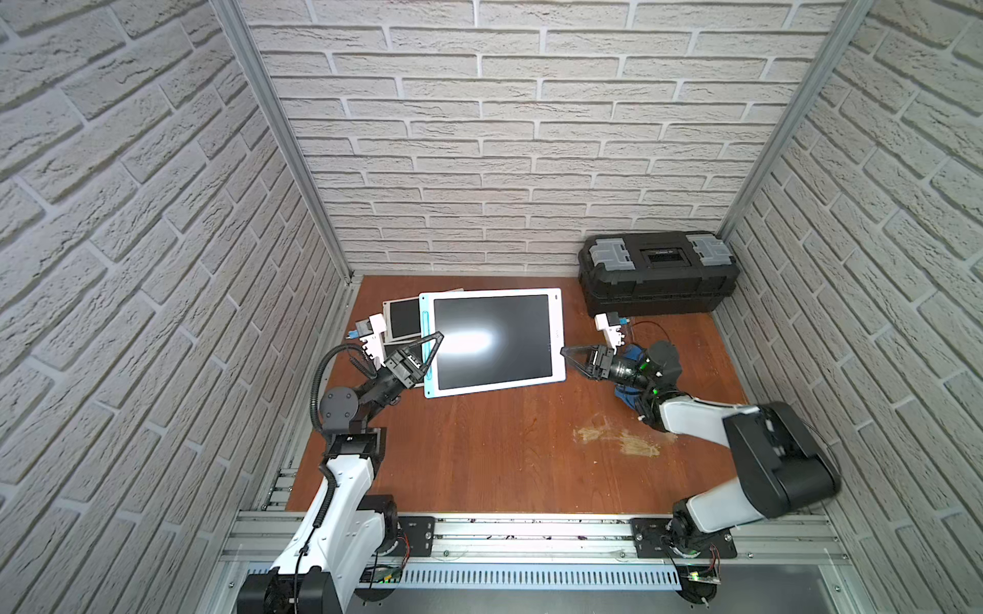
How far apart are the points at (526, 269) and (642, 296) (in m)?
0.403
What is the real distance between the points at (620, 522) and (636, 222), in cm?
80.7
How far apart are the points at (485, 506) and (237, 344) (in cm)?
61.7
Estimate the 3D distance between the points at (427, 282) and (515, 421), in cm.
54.5
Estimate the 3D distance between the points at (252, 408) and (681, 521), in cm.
89.8
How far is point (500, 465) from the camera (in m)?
0.851
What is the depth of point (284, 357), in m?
0.930
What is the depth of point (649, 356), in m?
0.683
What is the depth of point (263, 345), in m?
0.848
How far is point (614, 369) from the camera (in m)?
0.741
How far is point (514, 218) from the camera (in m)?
1.113
